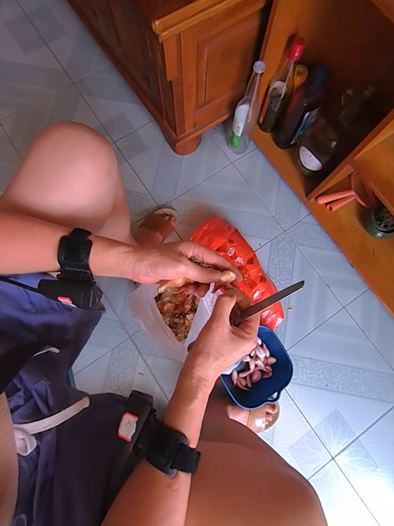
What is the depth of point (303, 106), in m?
0.658
